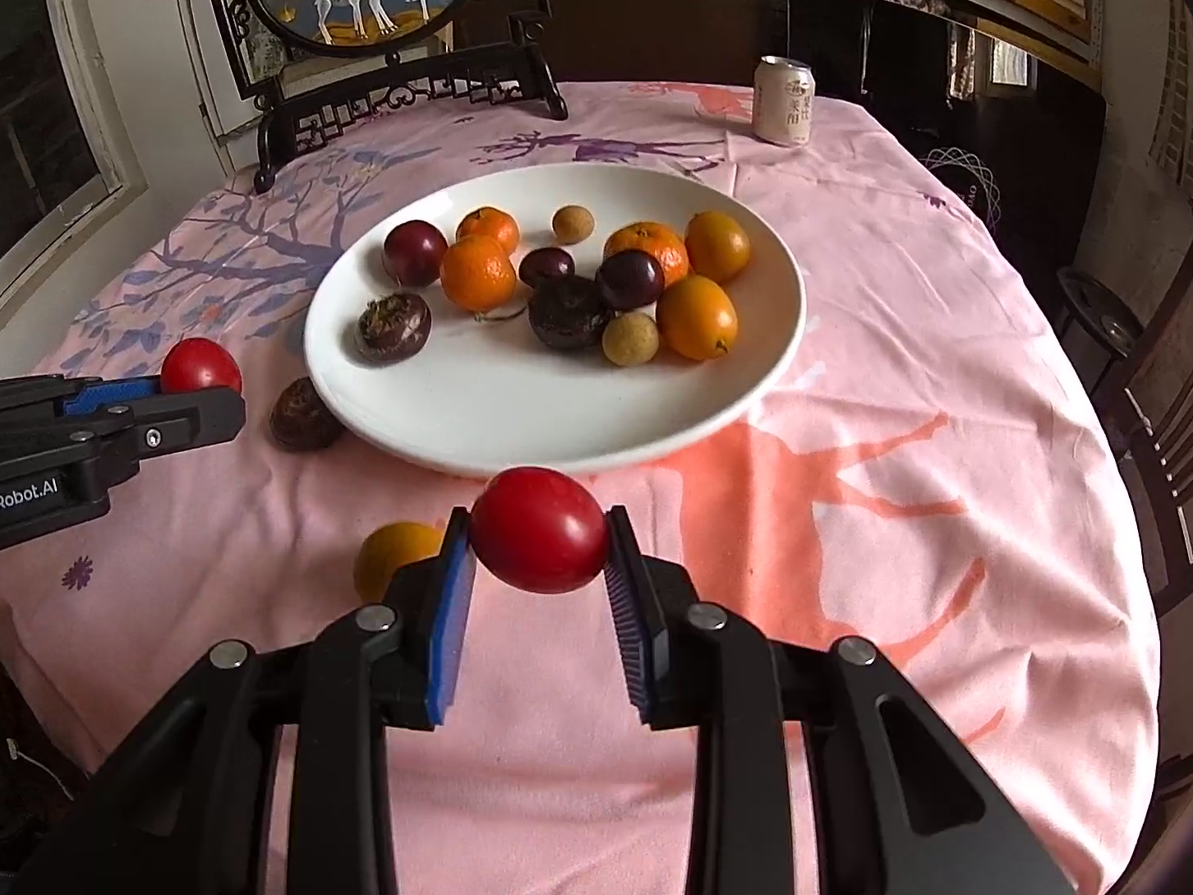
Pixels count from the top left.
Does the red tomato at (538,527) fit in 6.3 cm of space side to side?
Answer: yes
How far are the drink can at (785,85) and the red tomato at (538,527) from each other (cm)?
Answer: 49.7
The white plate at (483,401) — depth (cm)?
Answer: 22.7
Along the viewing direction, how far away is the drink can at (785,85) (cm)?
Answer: 38.8
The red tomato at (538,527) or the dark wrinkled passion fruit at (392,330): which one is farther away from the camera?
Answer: dark wrinkled passion fruit
